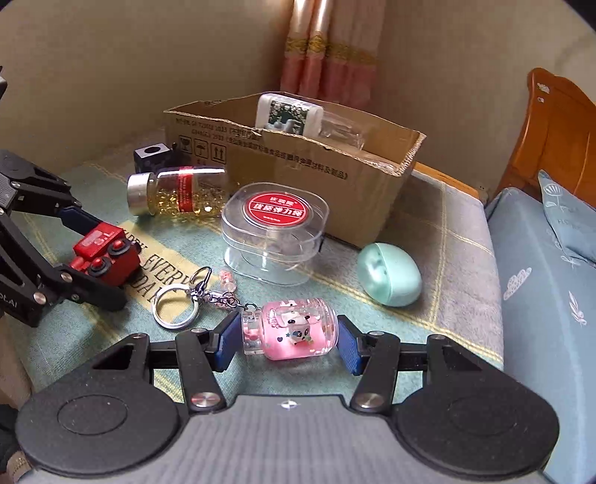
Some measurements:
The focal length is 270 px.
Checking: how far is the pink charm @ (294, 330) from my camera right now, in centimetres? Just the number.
12.9
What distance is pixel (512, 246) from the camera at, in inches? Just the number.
27.5
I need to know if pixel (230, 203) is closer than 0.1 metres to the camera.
No
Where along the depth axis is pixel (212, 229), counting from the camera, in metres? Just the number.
0.233
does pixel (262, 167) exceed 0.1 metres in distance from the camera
Yes
